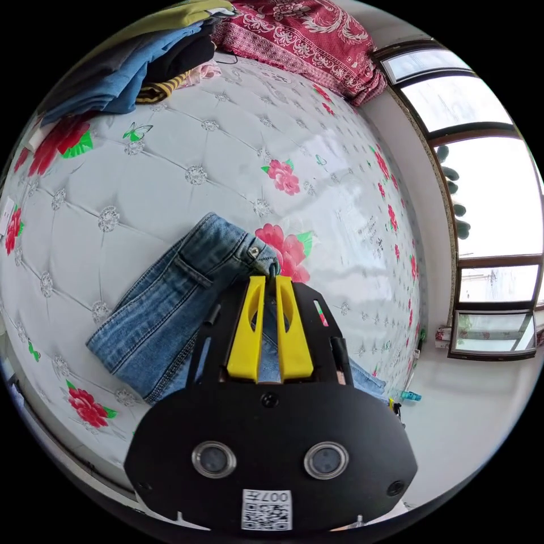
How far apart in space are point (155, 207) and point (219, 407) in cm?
22.0

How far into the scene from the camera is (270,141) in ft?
0.853

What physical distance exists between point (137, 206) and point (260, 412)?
23.6 cm

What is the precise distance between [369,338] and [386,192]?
0.727 metres

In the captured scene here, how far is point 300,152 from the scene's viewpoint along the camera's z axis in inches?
12.10

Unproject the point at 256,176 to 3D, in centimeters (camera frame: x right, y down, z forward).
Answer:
(-3.0, -16.9, 24.2)

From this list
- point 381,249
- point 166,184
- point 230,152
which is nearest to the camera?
point 166,184

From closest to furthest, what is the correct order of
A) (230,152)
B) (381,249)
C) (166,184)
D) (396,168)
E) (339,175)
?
(166,184) < (230,152) < (339,175) < (381,249) < (396,168)

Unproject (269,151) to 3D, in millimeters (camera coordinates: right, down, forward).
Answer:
(-10, -243, 259)

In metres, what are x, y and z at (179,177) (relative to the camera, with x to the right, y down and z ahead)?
(-0.132, -0.135, 0.173)

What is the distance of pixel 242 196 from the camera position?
227mm

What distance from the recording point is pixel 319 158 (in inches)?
13.68

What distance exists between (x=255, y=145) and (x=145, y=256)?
10.52 inches

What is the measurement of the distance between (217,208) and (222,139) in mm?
138

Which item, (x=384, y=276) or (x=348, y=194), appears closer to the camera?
(x=348, y=194)

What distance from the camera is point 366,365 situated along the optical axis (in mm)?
443

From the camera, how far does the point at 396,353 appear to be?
2.222 feet

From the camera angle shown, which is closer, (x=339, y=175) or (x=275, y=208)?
(x=275, y=208)

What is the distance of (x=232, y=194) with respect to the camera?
217mm

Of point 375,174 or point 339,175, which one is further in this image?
point 375,174

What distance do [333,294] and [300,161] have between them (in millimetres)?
310

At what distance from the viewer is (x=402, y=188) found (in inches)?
35.48

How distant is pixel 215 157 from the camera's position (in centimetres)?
20.0
